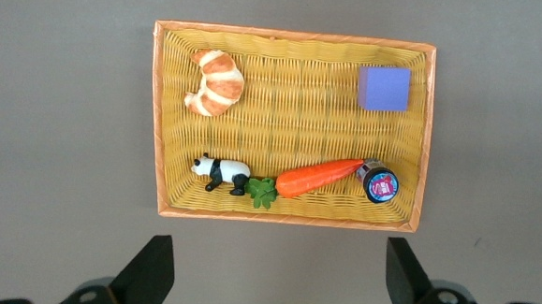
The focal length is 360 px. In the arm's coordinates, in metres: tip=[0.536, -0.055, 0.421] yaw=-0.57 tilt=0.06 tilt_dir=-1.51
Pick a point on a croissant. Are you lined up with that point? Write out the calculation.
Croissant: at (221, 84)
Where the gripper would land: (287, 125)
Offset right in the image ≈ -0.092 m
Offset up in the image ≈ 0.069 m
Image right, in the arm's axes = (cos(yaw), sin(yaw)) = (cos(-0.57), sin(-0.57)) = (0.842, -0.540)
Image up, in the arm's axes = (-sin(yaw), cos(yaw)) = (0.540, 0.842)
Move = offset right * image right + offset up * image up = -0.092 * (0.842, -0.540) + 0.069 * (0.540, 0.842) = (-0.040, 0.108) m
Target = tip + move = (0.536, -0.055) + (-0.040, 0.108) = (0.496, 0.053) m
Length of the move = sqrt((-0.040)^2 + 0.108^2) = 0.115 m
Lined up (within 0.02 m)? 0.115 >= 0.02, so no
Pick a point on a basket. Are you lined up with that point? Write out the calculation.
Basket: at (298, 117)
Where the gripper would land: (287, 125)
Offset right in the image ≈ 0.017 m
Offset up in the image ≈ 0.014 m
Image right, in the arm's axes = (cos(yaw), sin(yaw)) = (cos(-0.57), sin(-0.57)) = (0.842, -0.540)
Image up, in the arm's axes = (-sin(yaw), cos(yaw)) = (0.540, 0.842)
Move = offset right * image right + offset up * image up = 0.017 * (0.842, -0.540) + 0.014 * (0.540, 0.842) = (0.022, 0.003) m
Target = tip + move = (0.536, -0.055) + (0.022, 0.003) = (0.558, -0.052) m
Length of the move = sqrt(0.022^2 + 0.003^2) = 0.022 m
Lined up (within 0.02 m)? 0.022 >= 0.02, so no
